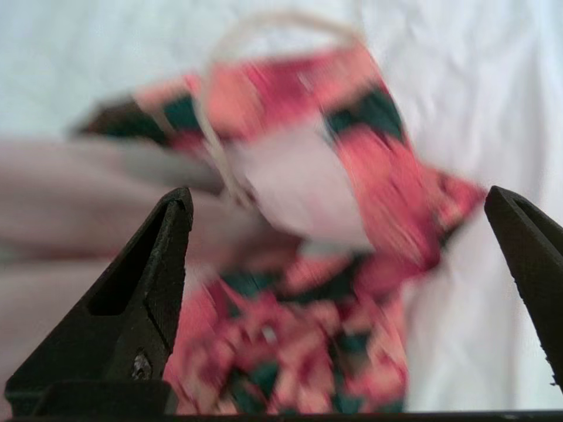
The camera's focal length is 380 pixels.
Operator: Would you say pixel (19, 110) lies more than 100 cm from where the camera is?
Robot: no
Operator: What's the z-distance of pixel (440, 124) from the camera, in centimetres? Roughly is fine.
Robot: It's roughly 35 cm from the lens.
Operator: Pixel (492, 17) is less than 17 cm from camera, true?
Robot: no
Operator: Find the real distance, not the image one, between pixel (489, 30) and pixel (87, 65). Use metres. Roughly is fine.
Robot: Straight line: 0.45 m.
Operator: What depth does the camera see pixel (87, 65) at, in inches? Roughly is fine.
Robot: That's 19 in.
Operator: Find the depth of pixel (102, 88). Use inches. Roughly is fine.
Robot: Looks like 19 in.
